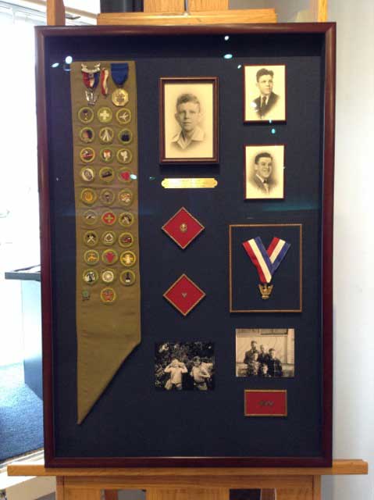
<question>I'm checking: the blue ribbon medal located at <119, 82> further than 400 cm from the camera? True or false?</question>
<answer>false</answer>
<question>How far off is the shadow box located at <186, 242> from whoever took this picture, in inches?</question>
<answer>about 63.9 in</answer>
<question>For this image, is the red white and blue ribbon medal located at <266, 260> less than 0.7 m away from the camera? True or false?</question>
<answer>false</answer>
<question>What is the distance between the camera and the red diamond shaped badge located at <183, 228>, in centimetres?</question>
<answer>about 162.3 cm</answer>
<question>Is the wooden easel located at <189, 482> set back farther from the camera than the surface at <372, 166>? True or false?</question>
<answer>false</answer>
